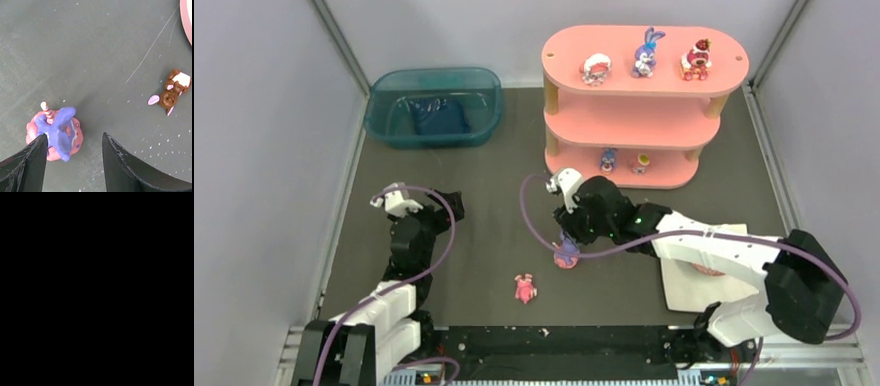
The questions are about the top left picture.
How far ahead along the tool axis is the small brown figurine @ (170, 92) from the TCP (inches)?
3.4 inches
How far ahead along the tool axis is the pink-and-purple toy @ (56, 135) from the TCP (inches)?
0.7 inches
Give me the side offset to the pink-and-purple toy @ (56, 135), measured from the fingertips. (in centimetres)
Left: 1.6 centimetres
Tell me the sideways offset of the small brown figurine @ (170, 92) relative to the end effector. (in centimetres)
Right: 10.8 centimetres
